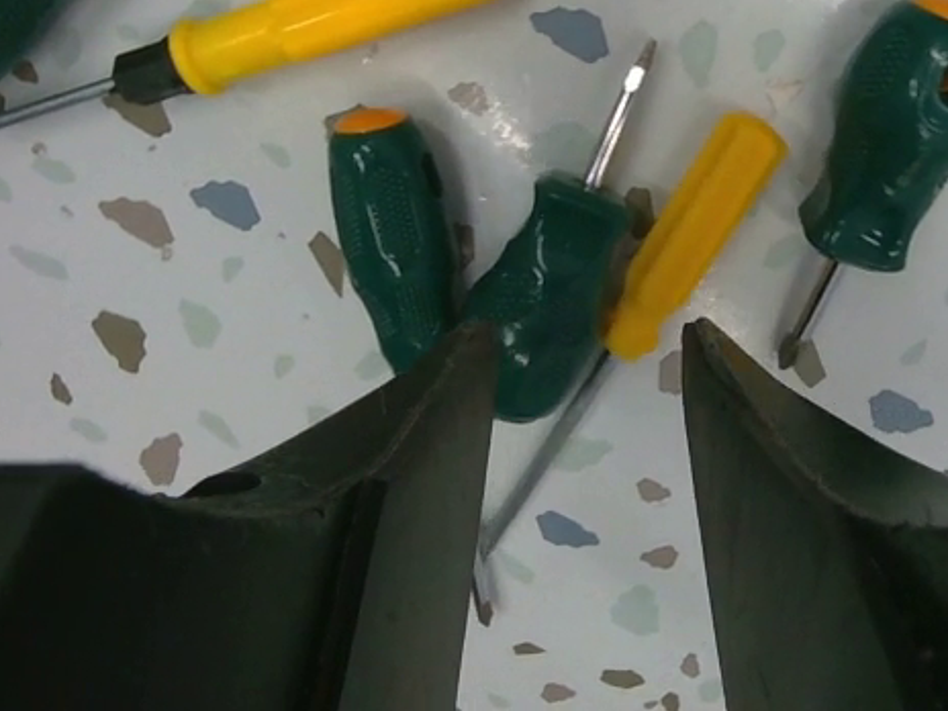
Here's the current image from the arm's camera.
If you extend the line from the stubby green screwdriver near (389, 246) through the short yellow handle near (695, 231) beyond the short yellow handle near (695, 231), does it keep heading right or left horizontally?
right
If a tool must reach the stubby green screwdriver near (389, 246) from the side facing the short yellow handle near (695, 231), is that right or left, from the camera's view?
right
